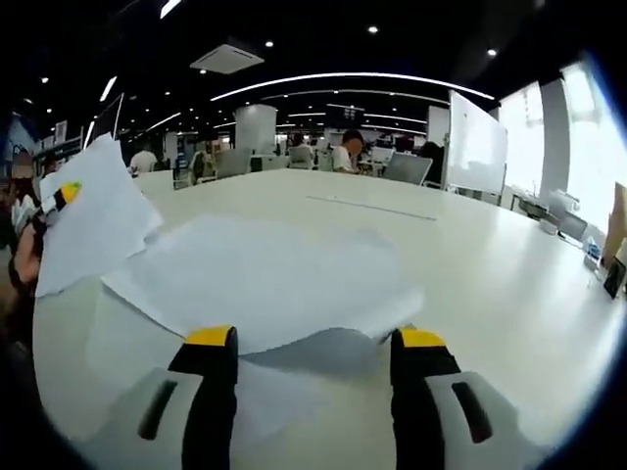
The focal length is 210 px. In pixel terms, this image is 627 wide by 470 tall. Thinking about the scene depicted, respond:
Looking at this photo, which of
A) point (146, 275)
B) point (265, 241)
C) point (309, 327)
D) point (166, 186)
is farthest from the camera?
point (166, 186)

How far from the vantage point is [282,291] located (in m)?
0.164

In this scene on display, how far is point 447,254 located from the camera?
0.234 m

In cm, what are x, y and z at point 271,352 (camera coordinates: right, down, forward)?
(-2.5, 6.8, 10.8)

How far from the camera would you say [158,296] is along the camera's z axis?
13.7 centimetres

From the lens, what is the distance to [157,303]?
5.08 inches

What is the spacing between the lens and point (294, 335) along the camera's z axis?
12.2cm

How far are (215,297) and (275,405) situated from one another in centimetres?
10.1

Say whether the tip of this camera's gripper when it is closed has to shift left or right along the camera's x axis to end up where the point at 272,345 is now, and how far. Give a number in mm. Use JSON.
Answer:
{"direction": "left", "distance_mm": 36}

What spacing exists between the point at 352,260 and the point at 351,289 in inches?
1.98

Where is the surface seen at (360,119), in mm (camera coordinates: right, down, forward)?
(705, -1800, 2737)

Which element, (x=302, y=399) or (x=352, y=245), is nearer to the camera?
(x=302, y=399)

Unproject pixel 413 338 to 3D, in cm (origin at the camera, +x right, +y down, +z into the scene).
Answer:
(4.9, 5.0, 8.5)

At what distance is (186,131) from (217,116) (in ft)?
3.039

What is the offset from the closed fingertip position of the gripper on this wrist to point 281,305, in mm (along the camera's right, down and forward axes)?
(-35, -4, 20)

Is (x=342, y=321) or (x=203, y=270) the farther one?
(x=203, y=270)

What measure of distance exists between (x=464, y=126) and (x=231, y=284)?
1.395 meters

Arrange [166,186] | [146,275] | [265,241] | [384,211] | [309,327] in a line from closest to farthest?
[309,327], [146,275], [265,241], [384,211], [166,186]

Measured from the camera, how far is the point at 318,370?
98mm

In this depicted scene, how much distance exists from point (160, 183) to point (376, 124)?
5.174 meters

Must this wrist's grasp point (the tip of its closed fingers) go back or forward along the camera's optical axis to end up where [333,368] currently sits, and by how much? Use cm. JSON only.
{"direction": "back", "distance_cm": 2.8}

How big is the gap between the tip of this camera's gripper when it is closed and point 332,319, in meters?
0.010

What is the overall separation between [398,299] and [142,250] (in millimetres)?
303

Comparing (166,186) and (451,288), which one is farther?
(166,186)

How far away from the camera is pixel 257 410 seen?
0.072 meters

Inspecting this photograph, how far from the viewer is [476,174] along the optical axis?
1025mm

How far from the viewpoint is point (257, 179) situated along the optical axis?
2.405ft
